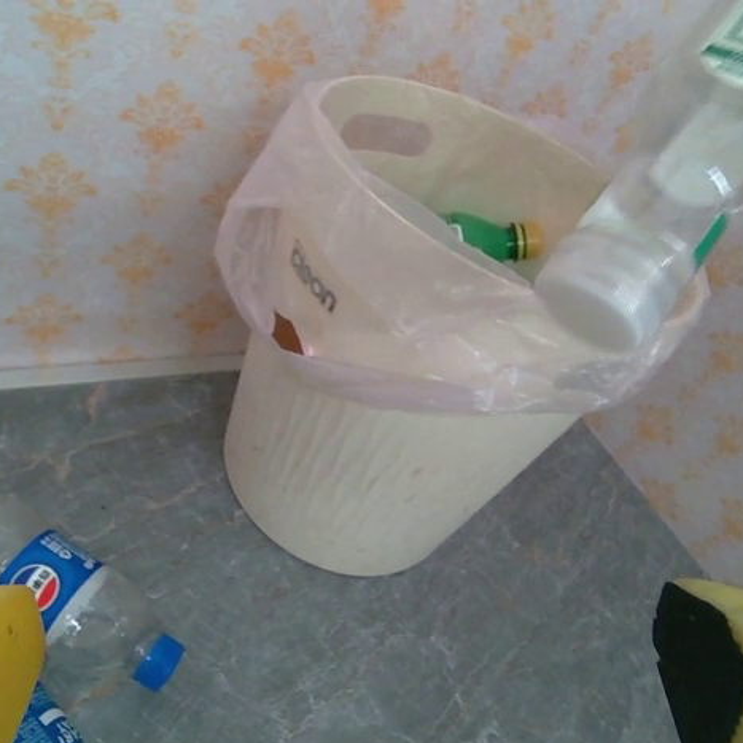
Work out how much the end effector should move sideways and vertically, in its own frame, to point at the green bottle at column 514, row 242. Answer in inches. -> Go 5.2 in right and 1.6 in down.
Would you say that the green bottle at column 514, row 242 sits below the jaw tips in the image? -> No.
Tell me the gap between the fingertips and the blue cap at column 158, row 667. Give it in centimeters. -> I'd put it at 32.3 cm.
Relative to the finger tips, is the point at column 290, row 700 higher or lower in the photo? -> In the photo, the point at column 290, row 700 appears lower than the finger tips.
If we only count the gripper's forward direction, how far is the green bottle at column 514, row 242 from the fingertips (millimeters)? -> Looks like 417 mm.
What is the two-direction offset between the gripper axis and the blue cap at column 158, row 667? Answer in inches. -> Shift 4.3 in left and 9.4 in down.
